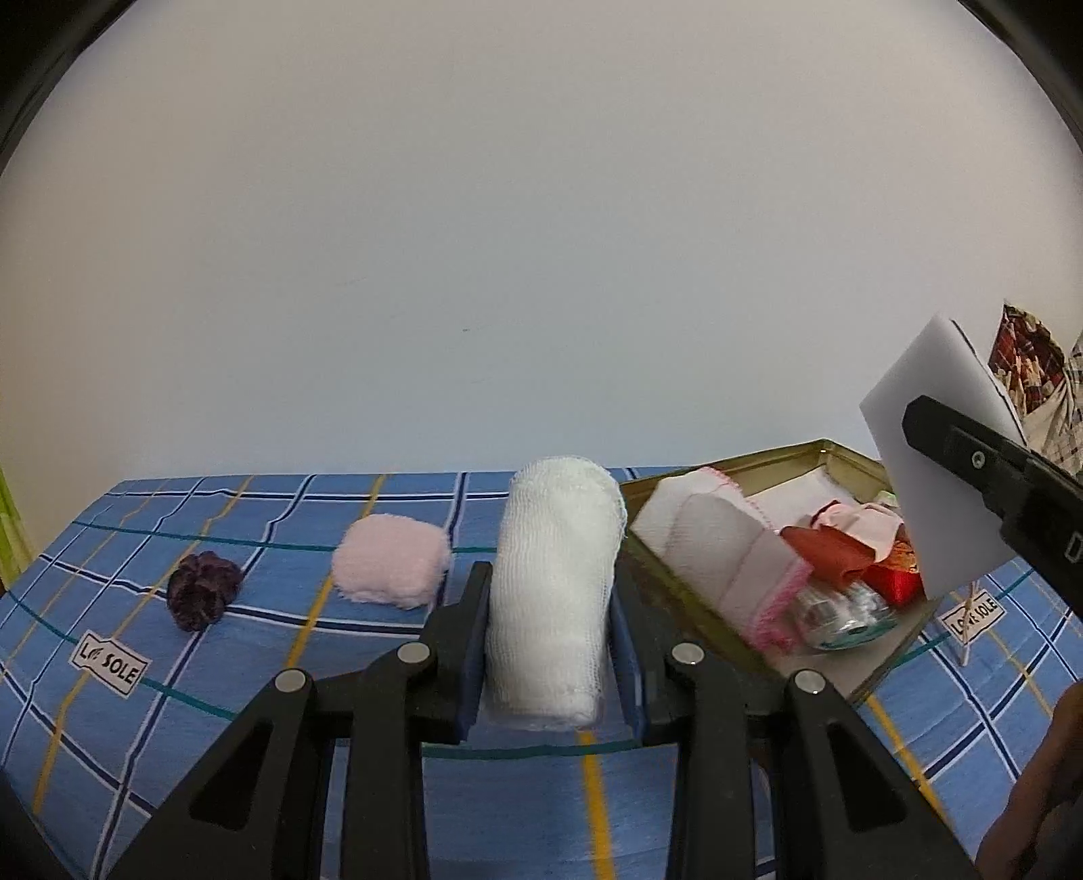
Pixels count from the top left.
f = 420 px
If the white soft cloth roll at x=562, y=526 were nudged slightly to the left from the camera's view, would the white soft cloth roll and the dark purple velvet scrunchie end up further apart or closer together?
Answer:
Closer together
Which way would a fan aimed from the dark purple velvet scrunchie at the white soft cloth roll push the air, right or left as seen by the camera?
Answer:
Right
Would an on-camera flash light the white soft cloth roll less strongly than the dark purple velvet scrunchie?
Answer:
No
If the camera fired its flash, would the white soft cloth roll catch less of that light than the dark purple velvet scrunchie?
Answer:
No
